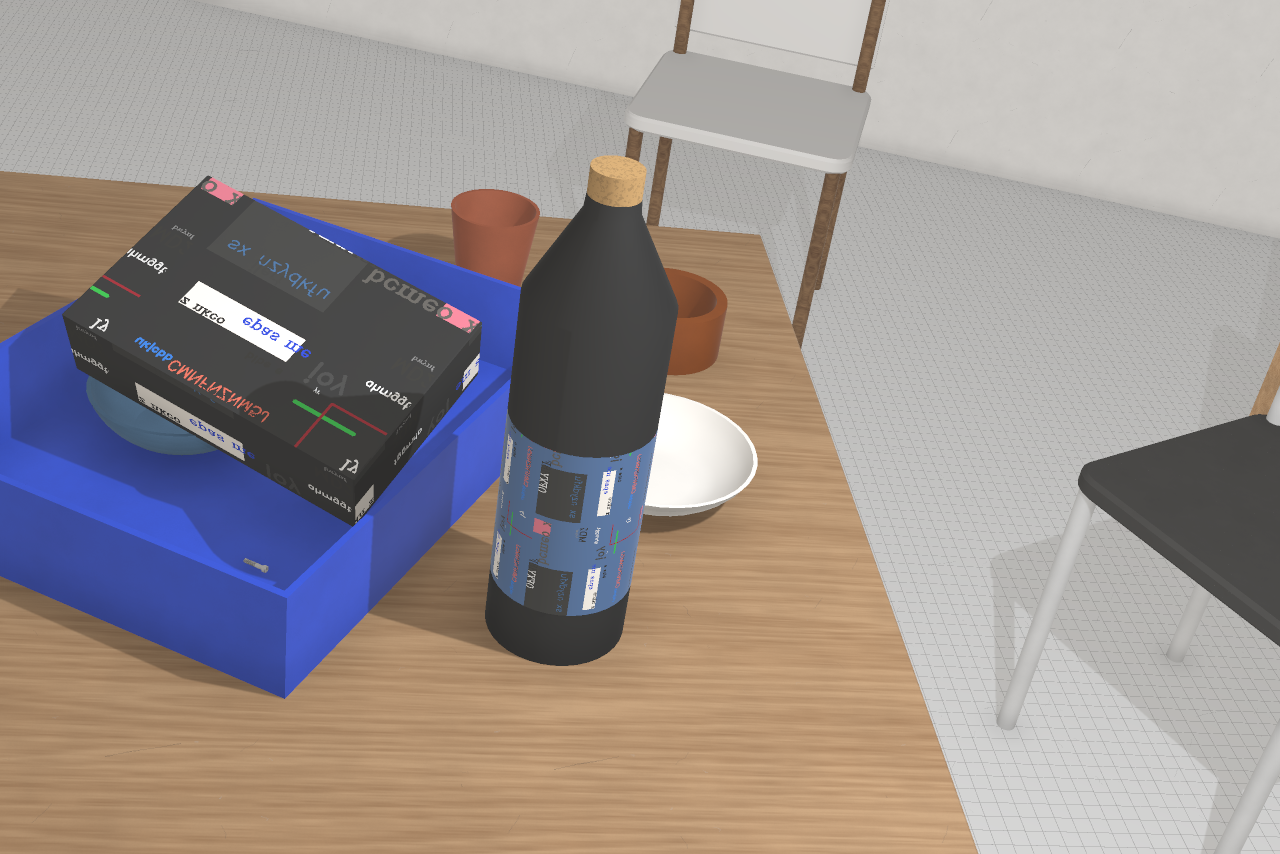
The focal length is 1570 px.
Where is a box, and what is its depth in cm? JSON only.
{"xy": [276, 347], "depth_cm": 101.4}
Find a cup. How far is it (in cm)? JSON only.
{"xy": [492, 242], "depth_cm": 127.3}
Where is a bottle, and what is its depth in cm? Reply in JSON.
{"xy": [581, 428], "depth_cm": 86.4}
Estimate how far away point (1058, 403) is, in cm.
319.0
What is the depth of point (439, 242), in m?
1.40
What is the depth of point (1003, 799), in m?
2.22
